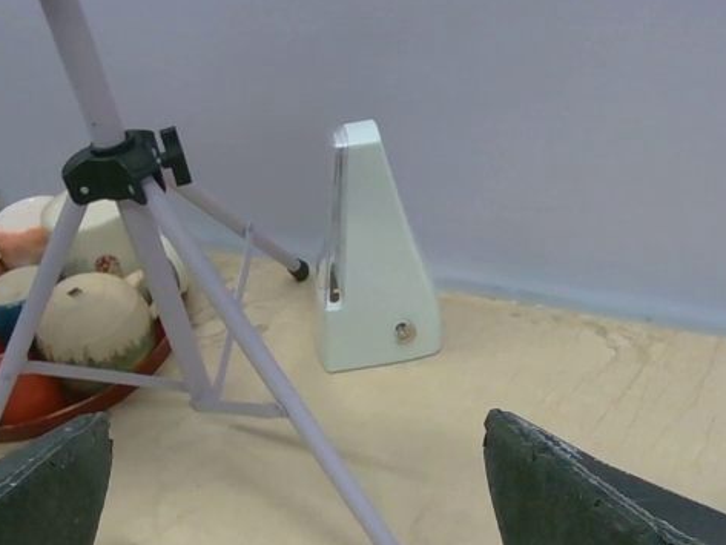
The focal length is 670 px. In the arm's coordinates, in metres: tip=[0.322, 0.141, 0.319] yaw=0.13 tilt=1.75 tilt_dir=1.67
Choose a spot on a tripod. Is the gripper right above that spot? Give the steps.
Tripod: pixel (122, 171)
Where the gripper would land: below the picture
Offset right in the picture ≈ -0.101 m
Offset up in the picture ≈ 0.256 m
Picture right, in the arm's axes = (cos(yaw), sin(yaw)) = (cos(0.13), sin(0.13)) = (0.992, 0.130)
Picture up, in the arm's axes = (-sin(yaw), cos(yaw)) = (-0.130, 0.992)
Move = offset right × picture right + offset up × picture up = -0.101 × (0.992, 0.130) + 0.256 × (-0.130, 0.992) = (-0.133, 0.241) m
Goal = tip + move = (0.322, 0.141) + (-0.133, 0.241) = (0.189, 0.382) m
Length of the move = √((-0.133)² + 0.241²) = 0.275 m
Lined up (within 0.02 m)? 0.275 ≥ 0.02, so no
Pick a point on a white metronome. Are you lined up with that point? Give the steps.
White metronome: pixel (375, 309)
Where the gripper would land: below the picture
Offset right in the picture ≈ 0.035 m
Offset up in the picture ≈ 0.359 m
Picture right, in the arm's axes = (cos(yaw), sin(yaw)) = (cos(0.13), sin(0.13)) = (0.992, 0.130)
Picture up, in the arm's axes = (-sin(yaw), cos(yaw)) = (-0.130, 0.992)
Move = offset right × picture right + offset up × picture up = 0.035 × (0.992, 0.130) + 0.359 × (-0.130, 0.992) = (-0.012, 0.361) m
Goal = tip + move = (0.322, 0.141) + (-0.012, 0.361) = (0.310, 0.502) m
Length of the move = √((-0.012)² + 0.361²) = 0.361 m
Lined up (within 0.02 m)? 0.361 ≥ 0.02, so no
